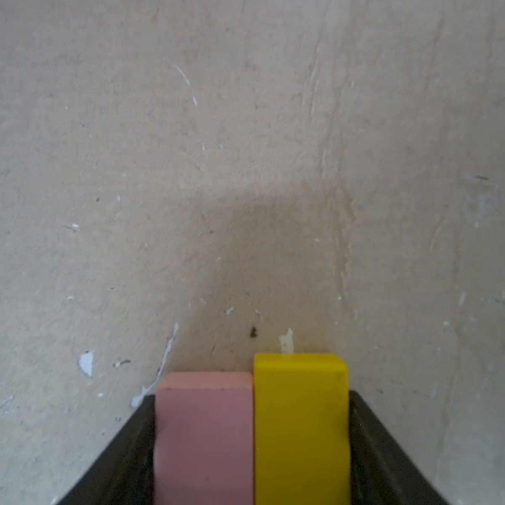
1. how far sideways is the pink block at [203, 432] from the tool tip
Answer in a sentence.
Compared with the fingertips, the pink block at [203, 432] sits off to the side by 0.5 inches to the left.
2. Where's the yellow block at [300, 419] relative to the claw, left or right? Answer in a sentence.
Measured against the claw, the yellow block at [300, 419] lies right.
